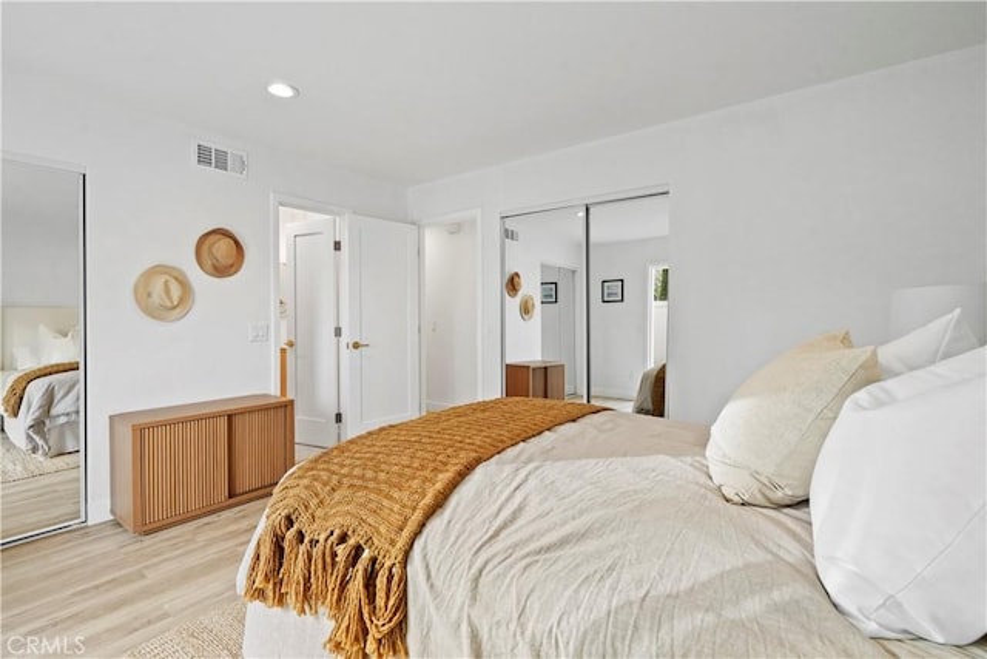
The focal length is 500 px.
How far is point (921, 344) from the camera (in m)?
1.269
